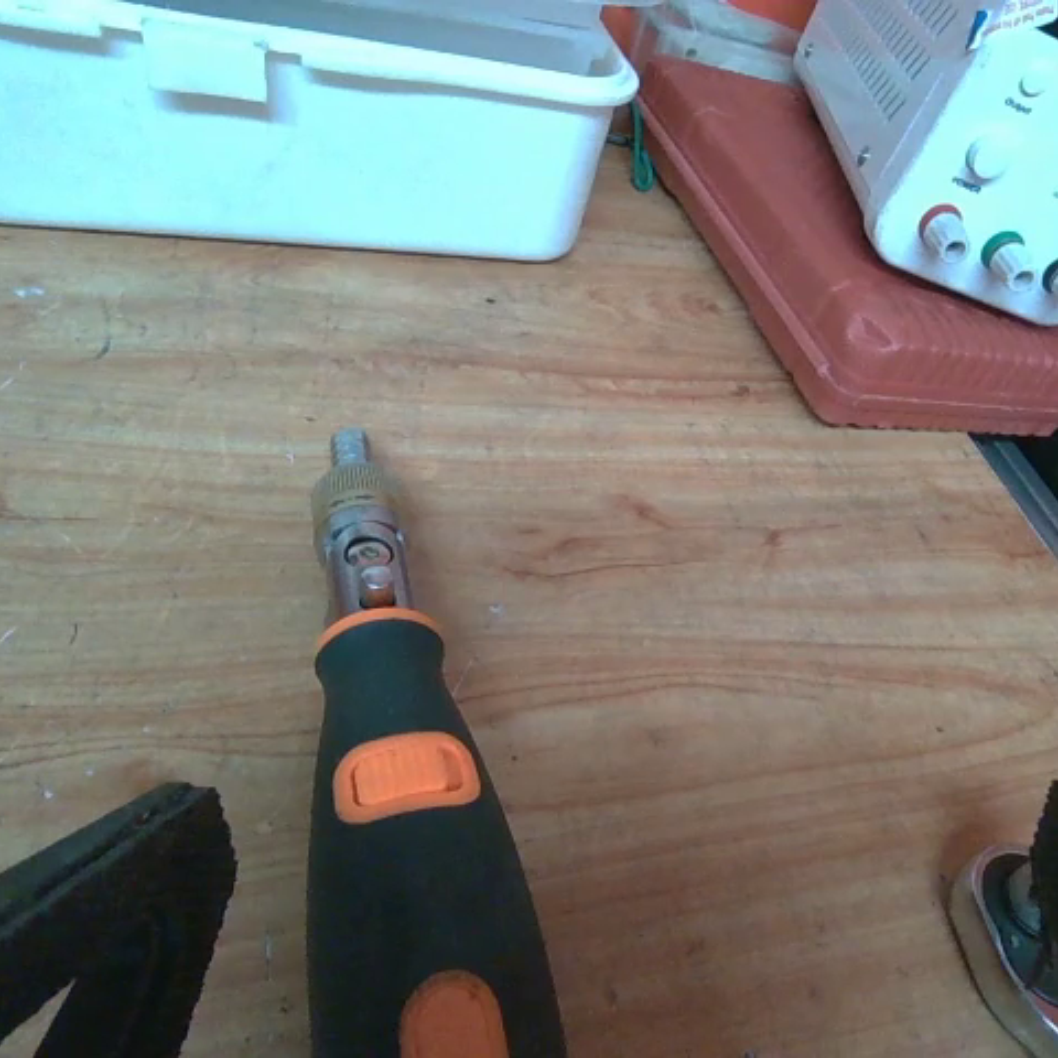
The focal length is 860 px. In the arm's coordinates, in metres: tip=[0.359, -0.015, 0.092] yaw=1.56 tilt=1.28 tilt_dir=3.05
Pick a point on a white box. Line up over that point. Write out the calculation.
White box: at (256, 111)
Where the gripper would land: (553, 968)
Gap right in the image ~ -0.111 m
Gap up in the image ~ 0.224 m
Image right, in the arm's axes = (cos(yaw), sin(yaw)) = (cos(1.56), sin(1.56)) = (0.011, 1.000)
Image up, in the arm's axes = (-sin(yaw), cos(yaw)) = (-1.000, 0.011)
Move = gap right * image right + gap up * image up = -0.111 * (0.011, 1.000) + 0.224 * (-1.000, 0.011) = (-0.225, -0.109) m
Goal = tip + move = (0.359, -0.015) + (-0.225, -0.109) = (0.134, -0.124) m
Length of the move = sqrt((-0.225)**2 + (-0.109)**2) = 0.250 m
Lined up to begin with (within 0.02 m)? 0.250 >= 0.02, so no
